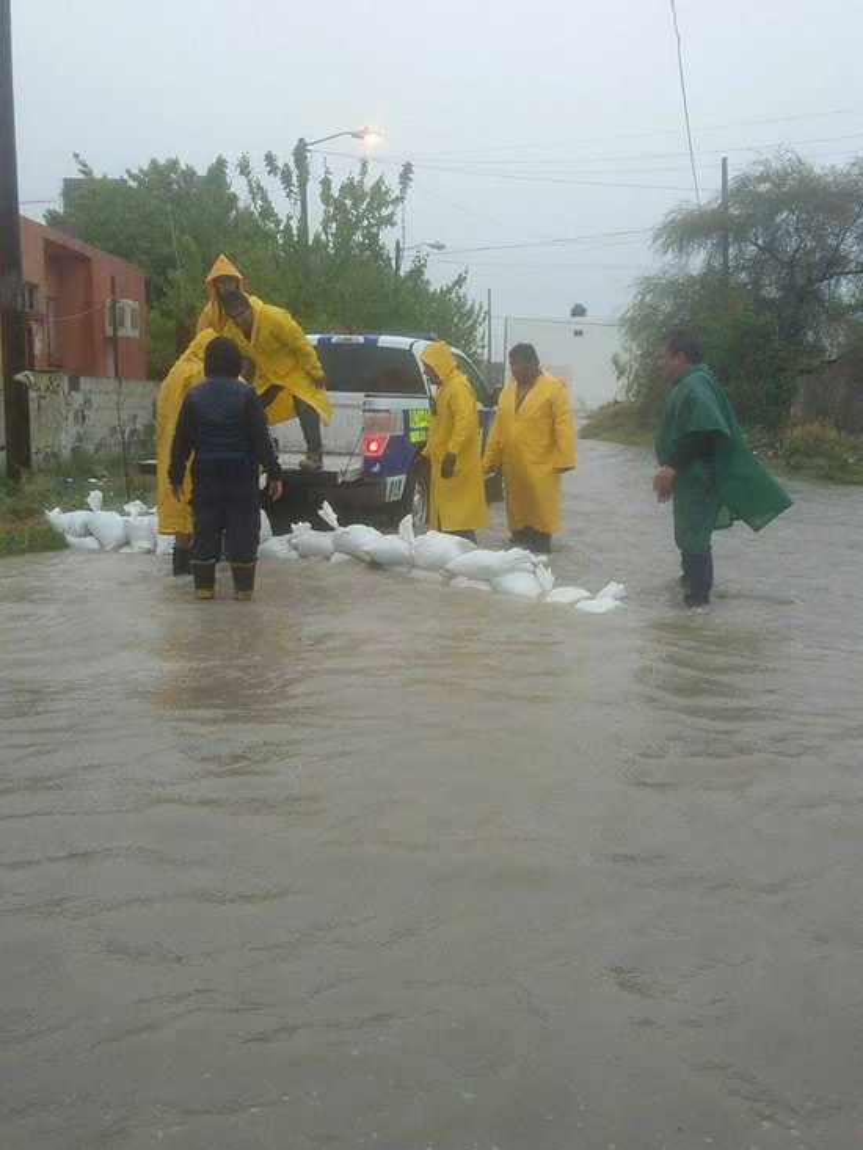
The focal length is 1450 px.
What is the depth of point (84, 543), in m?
10.688
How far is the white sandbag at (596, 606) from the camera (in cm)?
808.6
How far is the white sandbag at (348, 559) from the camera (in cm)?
971.9
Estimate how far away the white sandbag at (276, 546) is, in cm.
1006.6
